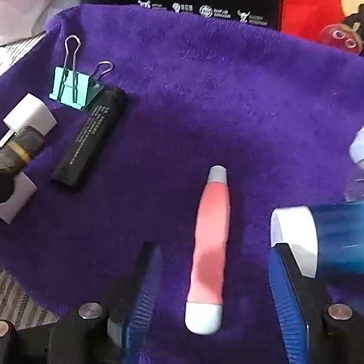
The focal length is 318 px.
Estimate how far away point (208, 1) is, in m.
0.245
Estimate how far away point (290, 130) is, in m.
0.197
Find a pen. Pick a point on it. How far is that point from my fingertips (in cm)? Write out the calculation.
Where the fingertips would meet: at (218, 258), depth ≈ 12.9 cm
Pen: at (209, 248), depth ≈ 15.0 cm
Ahead = object depth − fingertip depth = 15.0 − 12.9 = 2.1 cm
Right of the fingertips ≈ -0.4 cm
Down from the fingertips ≈ 0.1 cm
Total distance = √(ahead² + right² + down²) = √(2.1² + (-0.4)² + 0.1²) = 2.1 cm
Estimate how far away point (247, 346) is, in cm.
13.4
